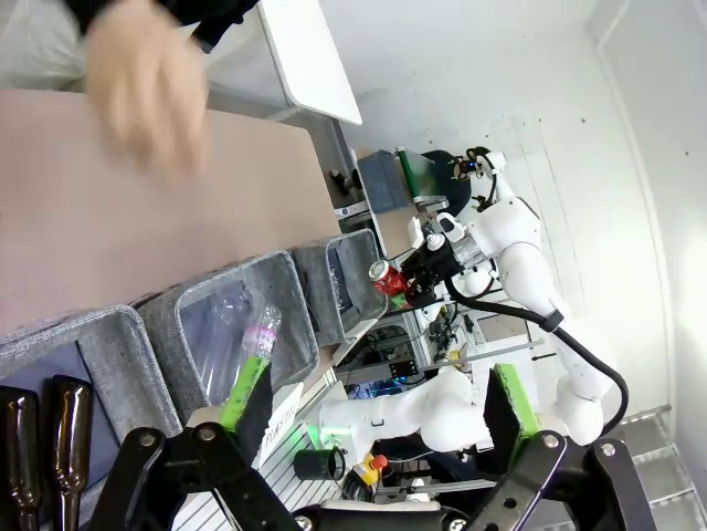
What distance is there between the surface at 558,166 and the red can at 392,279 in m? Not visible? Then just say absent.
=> 3.1
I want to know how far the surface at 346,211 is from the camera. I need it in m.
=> 2.0
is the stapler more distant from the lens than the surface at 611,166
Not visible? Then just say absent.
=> absent
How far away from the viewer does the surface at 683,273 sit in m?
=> 2.5
